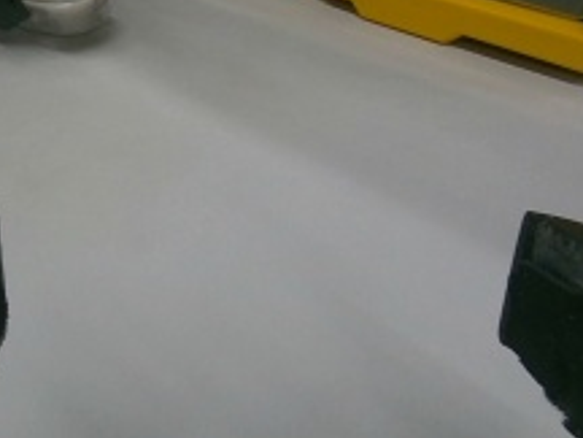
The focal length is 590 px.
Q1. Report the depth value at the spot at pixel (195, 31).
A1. Around 322 millimeters

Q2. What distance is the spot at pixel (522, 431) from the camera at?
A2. Around 172 millimeters

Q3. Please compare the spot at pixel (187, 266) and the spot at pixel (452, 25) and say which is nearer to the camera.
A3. The spot at pixel (187, 266)

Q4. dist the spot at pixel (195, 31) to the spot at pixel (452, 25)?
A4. Around 134 millimeters

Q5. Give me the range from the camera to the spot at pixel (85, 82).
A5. Around 279 millimeters

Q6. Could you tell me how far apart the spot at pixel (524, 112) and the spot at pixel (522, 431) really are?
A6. Around 159 millimeters

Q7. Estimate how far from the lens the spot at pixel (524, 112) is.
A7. Around 283 millimeters

